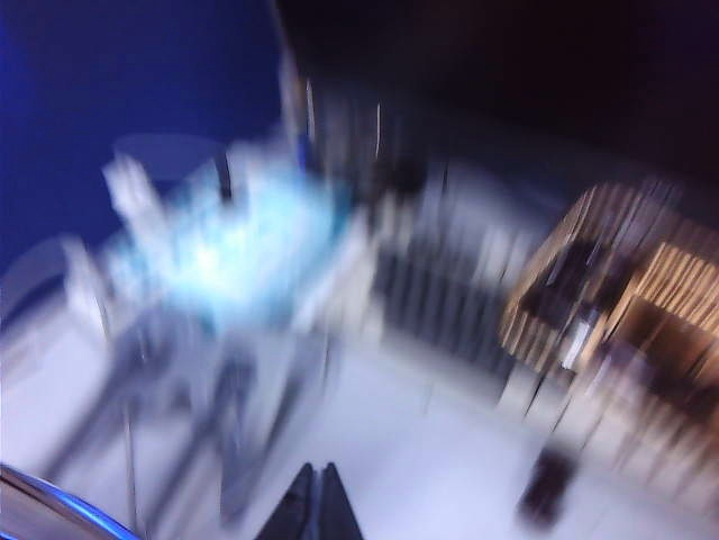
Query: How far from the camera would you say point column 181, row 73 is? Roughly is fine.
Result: 24 in or so.
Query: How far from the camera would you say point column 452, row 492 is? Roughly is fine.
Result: 17 in or so.
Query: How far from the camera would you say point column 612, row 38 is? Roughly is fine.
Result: 11 in or so.
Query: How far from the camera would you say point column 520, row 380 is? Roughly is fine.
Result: 17 in or so.
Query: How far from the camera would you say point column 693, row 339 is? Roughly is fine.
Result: 15 in or so.
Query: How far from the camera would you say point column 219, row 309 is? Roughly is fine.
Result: 21 in or so.
